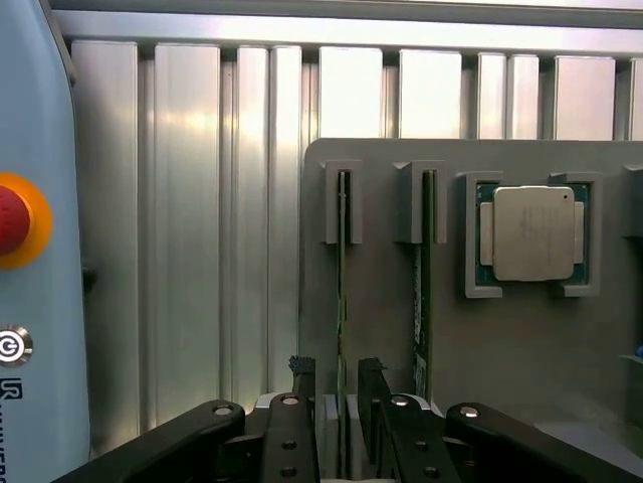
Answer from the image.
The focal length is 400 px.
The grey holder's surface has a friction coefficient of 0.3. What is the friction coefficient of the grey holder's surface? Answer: It is 0.3.
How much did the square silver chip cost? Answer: Can't tell from the photo.
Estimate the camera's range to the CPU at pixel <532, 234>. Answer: The camera is 179 mm from the CPU at pixel <532, 234>.
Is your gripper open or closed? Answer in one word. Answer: Open
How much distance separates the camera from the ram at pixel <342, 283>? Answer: Roughly 170 mm.
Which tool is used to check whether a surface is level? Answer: A spirit level.
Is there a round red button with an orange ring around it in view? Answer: Yes, there is a red button with an orange ring on the left.
